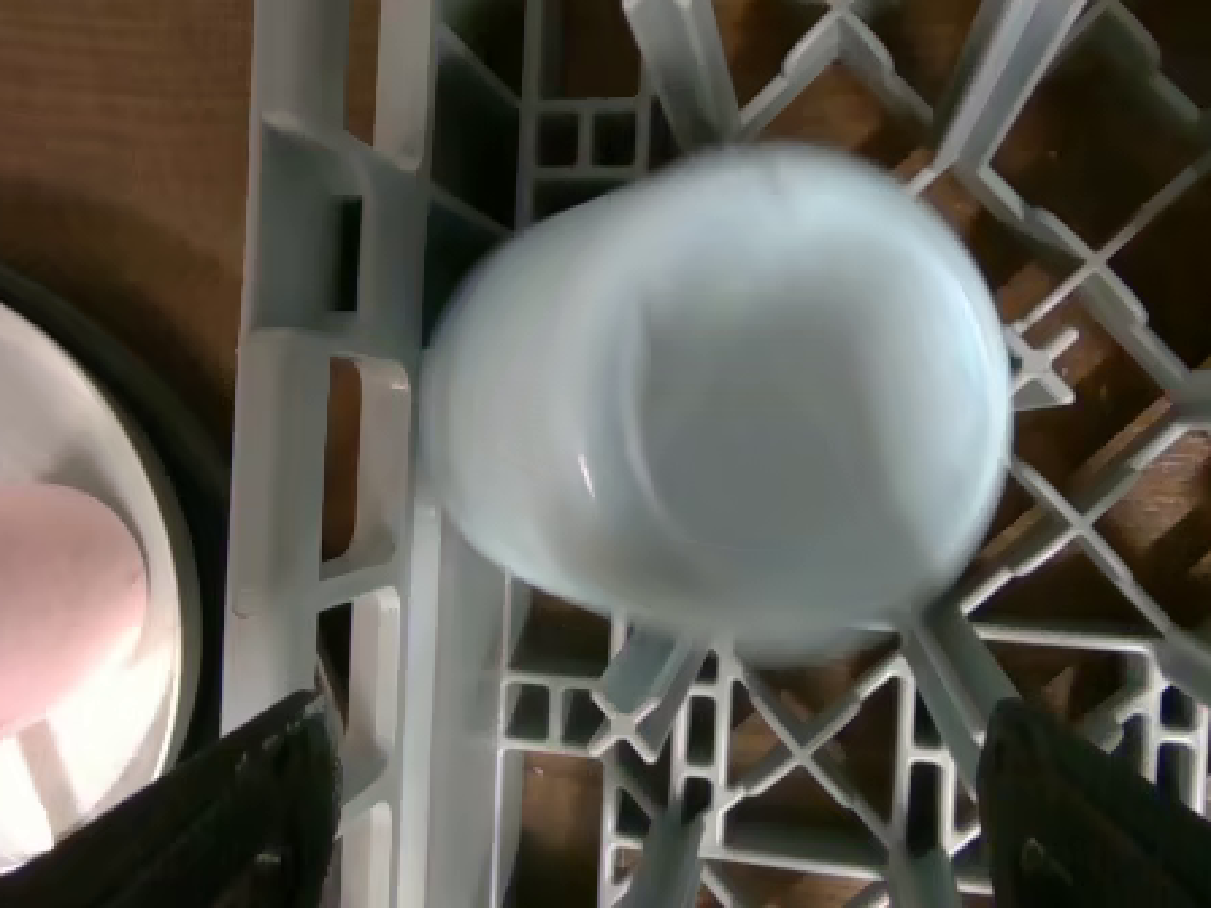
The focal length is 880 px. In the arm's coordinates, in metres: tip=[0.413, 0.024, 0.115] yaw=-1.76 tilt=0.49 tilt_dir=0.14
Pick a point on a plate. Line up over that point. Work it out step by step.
Plate: at (6, 390)
Spot straight below the gripper: (727, 583)
Offset right in the picture ≈ -0.203 m
Offset up in the picture ≈ 0.048 m
Picture right, in the arm's axes = (cos(yaw), sin(yaw)) = (cos(-1.76), sin(-1.76)) = (-0.188, -0.982)
Picture up, in the arm's axes = (-sin(yaw), cos(yaw)) = (0.982, -0.188)
Move = offset right × picture right + offset up × picture up = -0.203 × (-0.188, -0.982) + 0.048 × (0.982, -0.188) = (0.085, 0.190) m
Goal = tip + move = (0.413, 0.024) + (0.085, 0.190) = (0.498, 0.214) m
Distance to move = √(0.085² + 0.190²) = 0.208 m
Lined up before the move (within 0.02 m)? 0.208 ≥ 0.02, so no
